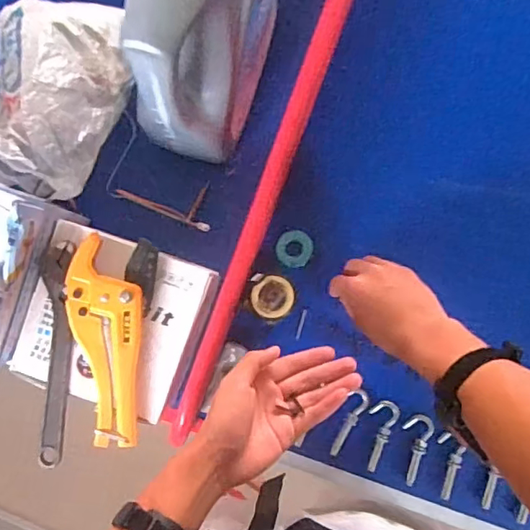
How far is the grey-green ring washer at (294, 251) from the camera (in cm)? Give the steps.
Edges: (274, 247), (314, 247)
Actual size parallel to the image plane ≈ 5.0 cm
Size in pixels = 314 - 274 = 40 px
Focal length ≈ 540 px
Distance = focal length × actual size / size in pixels = 540 × 5.0 / 40 = 67.5 cm
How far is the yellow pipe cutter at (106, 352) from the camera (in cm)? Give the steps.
Edges: (95, 231), (108, 447)
Actual size parallel to the image plane ≈ 22.4 cm
Size in pixels = √((108 - 95)² + (447 - 231)²) = 216 px
Distance = focal length × actual size / size in pixels = 540 × 22.4 / 216 = 56.0 cm
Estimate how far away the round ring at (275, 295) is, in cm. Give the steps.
Edges: (248, 298), (295, 298)
Actual size parallel to the image plane ≈ 5.7 cm
Size in pixels = 295 - 248 = 47 px
Distance = focal length × actual size / size in pixels = 540 × 5.7 / 47 = 65.5 cm
